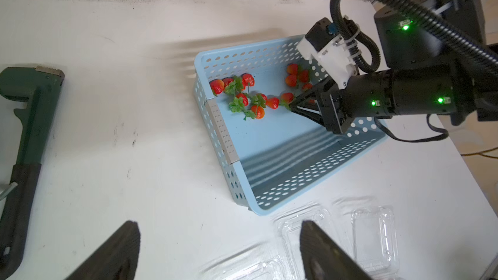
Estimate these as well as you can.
If I want the jaws centered on the dark green pipe wrench vertically in the wrist view, how far up or down do I go? 11 millimeters up
After going 230 millimeters forward, am I still short of the dark green pipe wrench? no
From the wrist camera view, how far is the strawberry @ x=218, y=86 from the fingertips? about 261 millimeters
Could you tell me how far to the left or right the dark green pipe wrench is from the fingers? 237 millimeters to the left
